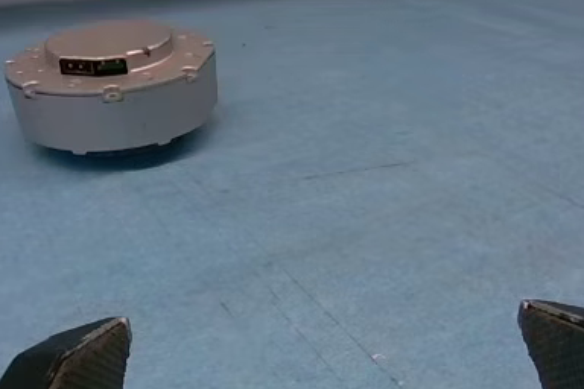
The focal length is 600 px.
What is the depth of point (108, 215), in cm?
23.0
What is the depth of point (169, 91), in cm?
25.4
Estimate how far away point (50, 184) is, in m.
0.249
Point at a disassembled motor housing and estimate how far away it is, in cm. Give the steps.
Location: (110, 85)
Edge pixels: (13, 99), (215, 73)
Apparent size = sqrt((215 - 13)^2 + (99 - 73)^2) = 204 px
Real size: about 8.8 cm
Distance = focal length * real size / apparent size = 600 * 8.8 / 204 = 25.9 cm
